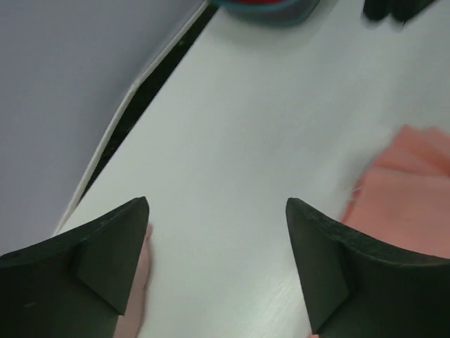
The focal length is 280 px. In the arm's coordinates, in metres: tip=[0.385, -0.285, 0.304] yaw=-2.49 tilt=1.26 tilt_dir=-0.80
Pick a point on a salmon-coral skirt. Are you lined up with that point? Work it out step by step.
Salmon-coral skirt: at (408, 190)
Where the gripper would land if it went straight down: (289, 247)
Offset right in the picture ~ 0.161 m
Offset up in the picture ~ 0.064 m
Picture right, in the arm's axes = (cos(yaw), sin(yaw)) = (cos(-2.49), sin(-2.49)) = (-0.795, -0.606)
Picture up, in the arm's axes = (-sin(yaw), cos(yaw)) = (0.606, -0.795)
Move = offset right * picture right + offset up * picture up = 0.161 * (-0.795, -0.606) + 0.064 * (0.606, -0.795) = (-0.089, -0.148) m
Goal = tip + move = (0.385, -0.285) + (-0.089, -0.148) = (0.296, -0.433) m
Length of the move = sqrt((-0.089)**2 + (-0.148)**2) = 0.173 m
Lined up (within 0.02 m)? 0.173 >= 0.02, so no
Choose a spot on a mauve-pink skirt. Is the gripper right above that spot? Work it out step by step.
Mauve-pink skirt: at (140, 282)
Where the gripper would land if it went straight down: (289, 247)
Offset right in the picture ~ -0.249 m
Offset up in the picture ~ -0.050 m
Picture right, in the arm's axes = (cos(yaw), sin(yaw)) = (cos(-2.49), sin(-2.49)) = (-0.795, -0.606)
Picture up, in the arm's axes = (-sin(yaw), cos(yaw)) = (0.606, -0.795)
Move = offset right * picture right + offset up * picture up = -0.249 * (-0.795, -0.606) + (-0.050) * (0.606, -0.795) = (0.168, 0.191) m
Goal = tip + move = (0.385, -0.285) + (0.168, 0.191) = (0.553, -0.094) m
Length of the move = sqrt(0.168**2 + 0.191**2) = 0.254 m
Lined up (within 0.02 m)? 0.254 >= 0.02, so no
